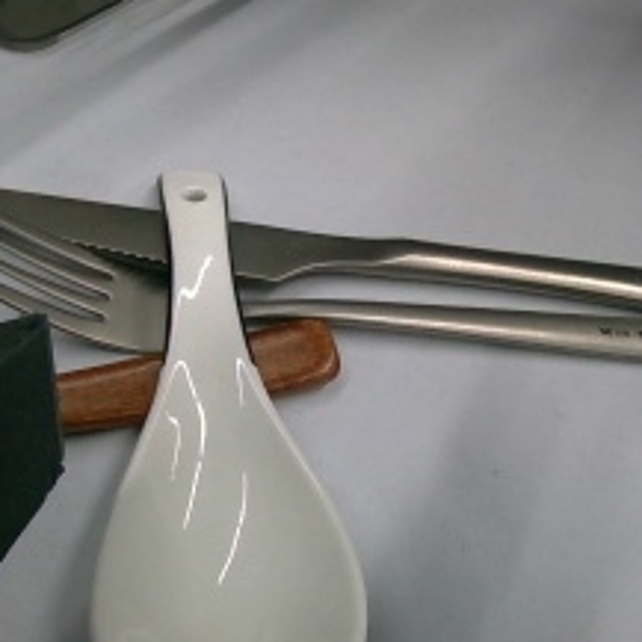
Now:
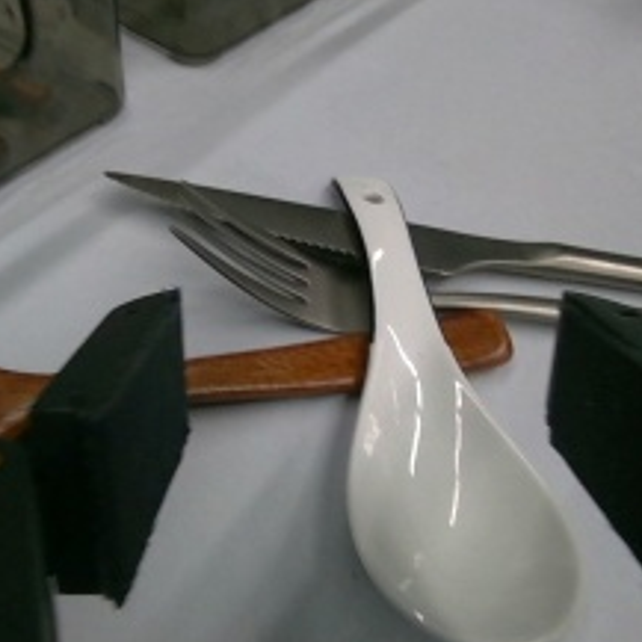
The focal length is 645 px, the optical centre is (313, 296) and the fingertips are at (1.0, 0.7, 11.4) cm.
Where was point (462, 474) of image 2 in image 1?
[246, 520]
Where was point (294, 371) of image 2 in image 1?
[71, 402]
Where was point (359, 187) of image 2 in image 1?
[182, 184]
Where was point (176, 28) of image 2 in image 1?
out of view
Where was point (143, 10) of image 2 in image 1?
out of view
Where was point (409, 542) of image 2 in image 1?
[157, 613]
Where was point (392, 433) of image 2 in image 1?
[166, 477]
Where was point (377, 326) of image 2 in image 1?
[170, 347]
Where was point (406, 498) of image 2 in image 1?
[170, 557]
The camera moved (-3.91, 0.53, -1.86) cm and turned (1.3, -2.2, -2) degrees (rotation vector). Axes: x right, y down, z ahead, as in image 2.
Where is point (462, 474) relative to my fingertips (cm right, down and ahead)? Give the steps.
Same point in image 1: (246, 520)
Lens distortion: small
With the camera's turn undone = (246, 520) rotated by (-1.3, 2.2, 2) degrees = (262, 534)
Parallax in x = 262 - 462 = -200 px
Pixels from centre = 262 - 313 = -51 px
Depth = (focal length · move right - pixels from centre · move ahead) / parallax = (645 · (-3.91) - (-51) · (-1.86)) / (-200) = (-2521.95 - 94.86) / (-200) = -2616.81 / (-200) = 13.1 cm
Right of the camera = (x - centre x) · depth / focal length = (462 - 313) · 13.1 / 645 = 3.0 cm
Down from the camera = (y - centre y) · depth / focal length = (474 - 296) · 13.1 / 645 = 3.6 cm
Offset = (right, down, depth) - fingertips = (3.0, 3.6, 13.1) - (1.0, 0.7, 11.4) = (2.0, 2.9, 1.7) cm
Would closing now pinch that exact spot? no
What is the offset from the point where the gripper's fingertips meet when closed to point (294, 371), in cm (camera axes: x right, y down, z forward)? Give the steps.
Same point in image 1: (71, 402)
Lens distortion: small
With the camera's turn undone = (71, 402) rotated by (-1.3, 2.2, 2) degrees = (94, 408)
Parallax in x = 94 - 294 = -200 px
Pixels from centre = 94 - 313 = -219 px
Depth = (focal length · move right - pixels from centre · move ahead) / parallax = (645 · (-3.91) - (-219) · (-1.86)) / (-200) = (-2521.95 - 407.34) / (-200) = -2929.29 / (-200) = 14.6 cm
Right of the camera = (x - centre x) · depth / focal length = (294 - 313) · 14.6 / 645 = -0.4 cm
Down from the camera = (y - centre y) · depth / focal length = (371 - 296) · 14.6 / 645 = 1.7 cm
Offset = (right, down, depth) - fingertips = (-0.4, 1.7, 14.6) - (1.0, 0.7, 11.4) = (-1.4, 1.0, 3.2) cm
Would closing now pinch that exact spot? no
